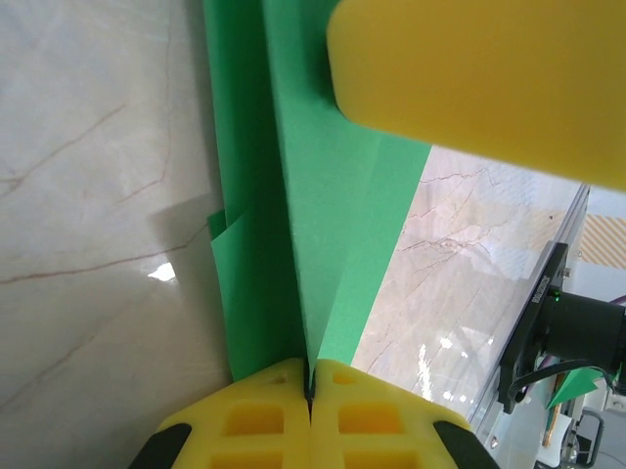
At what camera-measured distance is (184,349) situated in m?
0.070

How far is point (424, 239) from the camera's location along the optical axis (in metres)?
0.143

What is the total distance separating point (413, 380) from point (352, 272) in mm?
83

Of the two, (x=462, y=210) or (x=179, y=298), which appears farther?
(x=462, y=210)

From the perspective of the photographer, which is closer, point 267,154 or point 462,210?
point 267,154

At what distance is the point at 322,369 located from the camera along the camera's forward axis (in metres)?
0.082

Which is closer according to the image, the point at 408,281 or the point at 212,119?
the point at 212,119

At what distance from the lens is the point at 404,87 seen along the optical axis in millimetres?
45

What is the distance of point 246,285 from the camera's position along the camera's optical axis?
0.076 metres

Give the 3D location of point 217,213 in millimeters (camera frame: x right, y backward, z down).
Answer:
(-16, -70, -4)

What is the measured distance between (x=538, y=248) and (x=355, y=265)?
0.297 m

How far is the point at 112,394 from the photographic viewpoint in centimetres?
6.1

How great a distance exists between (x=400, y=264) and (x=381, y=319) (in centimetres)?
2.0

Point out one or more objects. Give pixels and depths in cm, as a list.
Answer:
- black base mount (562, 333): 33.6 cm
- green paper (323, 225): 8.0 cm

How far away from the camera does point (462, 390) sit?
0.750 ft

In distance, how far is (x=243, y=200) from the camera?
0.071m

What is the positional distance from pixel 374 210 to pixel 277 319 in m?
0.043

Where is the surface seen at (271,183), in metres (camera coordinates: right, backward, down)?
(-0.007, -0.074, -0.010)
